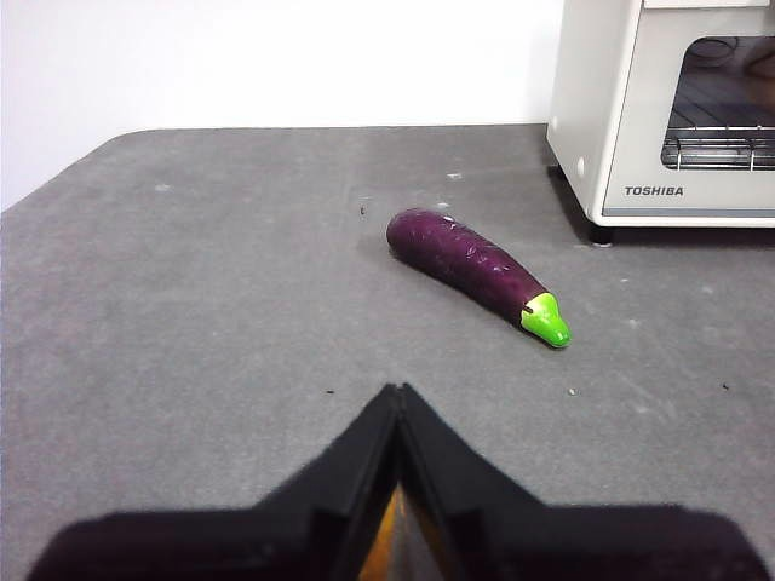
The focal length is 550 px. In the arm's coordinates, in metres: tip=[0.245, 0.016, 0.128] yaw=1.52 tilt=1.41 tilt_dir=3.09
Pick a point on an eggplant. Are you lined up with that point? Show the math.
Eggplant: at (437, 245)
Going straight down, the gripper lands: below the picture
Gap right in the picture ~ 0.029 m
Gap up in the picture ~ 0.256 m
Picture right, in the arm's axes = (cos(yaw), sin(yaw)) = (cos(1.52), sin(1.52)) = (0.051, 0.999)
Picture up, in the arm's axes = (-sin(yaw), cos(yaw)) = (-0.999, 0.051)
Move = gap right * picture right + gap up * picture up = 0.029 * (0.051, 0.999) + 0.256 * (-0.999, 0.051) = (-0.254, 0.042) m
Target = tip + move = (0.245, 0.016) + (-0.254, 0.042) = (-0.009, 0.058) m
Length of the move = sqrt((-0.254)**2 + 0.042**2) = 0.257 m
Lined up (within 0.02 m)? 0.257 >= 0.02, so no
